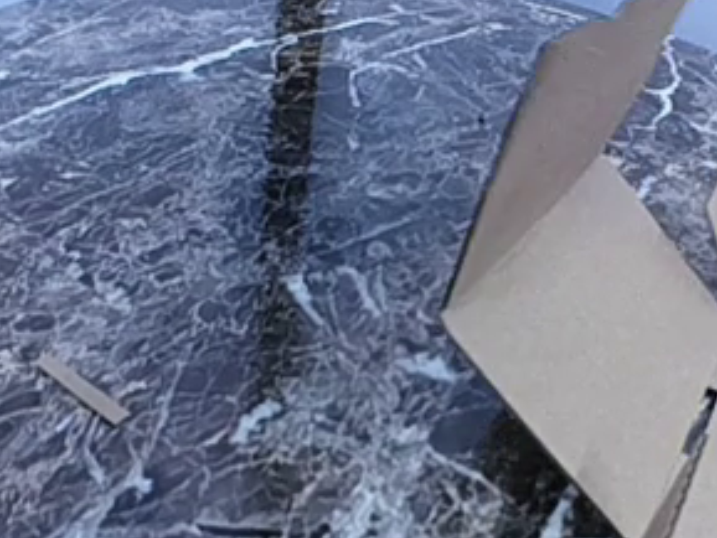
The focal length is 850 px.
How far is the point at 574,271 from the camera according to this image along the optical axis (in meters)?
0.192

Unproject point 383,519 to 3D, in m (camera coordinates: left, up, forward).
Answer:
(-0.005, -0.050, 0.167)

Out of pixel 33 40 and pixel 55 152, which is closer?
pixel 55 152

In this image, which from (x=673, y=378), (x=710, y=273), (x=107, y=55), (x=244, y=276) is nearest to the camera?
(x=673, y=378)

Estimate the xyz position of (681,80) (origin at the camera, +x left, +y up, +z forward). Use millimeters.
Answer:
(-170, 105, 430)

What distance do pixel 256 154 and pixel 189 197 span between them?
0.119 ft

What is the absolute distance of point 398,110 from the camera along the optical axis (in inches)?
13.47

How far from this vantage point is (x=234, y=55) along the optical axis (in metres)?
0.376

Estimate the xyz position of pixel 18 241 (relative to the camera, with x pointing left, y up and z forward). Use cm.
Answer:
(10.0, 1.0, 23.9)

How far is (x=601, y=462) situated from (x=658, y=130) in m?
0.236

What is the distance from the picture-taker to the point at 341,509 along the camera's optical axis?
0.552ft

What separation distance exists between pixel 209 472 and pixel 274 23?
0.977 feet

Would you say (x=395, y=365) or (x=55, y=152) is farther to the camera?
(x=55, y=152)

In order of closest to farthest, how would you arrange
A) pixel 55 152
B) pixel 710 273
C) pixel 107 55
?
pixel 710 273 → pixel 55 152 → pixel 107 55

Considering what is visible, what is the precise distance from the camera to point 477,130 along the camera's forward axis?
333 mm

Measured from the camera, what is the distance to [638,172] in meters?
0.322

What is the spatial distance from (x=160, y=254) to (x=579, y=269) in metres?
0.117

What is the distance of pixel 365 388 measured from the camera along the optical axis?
20.0 cm

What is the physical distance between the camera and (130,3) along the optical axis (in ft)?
1.430

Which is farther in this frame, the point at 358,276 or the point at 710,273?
the point at 710,273

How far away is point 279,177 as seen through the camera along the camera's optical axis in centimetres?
28.2

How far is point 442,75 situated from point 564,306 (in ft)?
0.720

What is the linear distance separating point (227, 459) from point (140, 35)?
0.275 meters
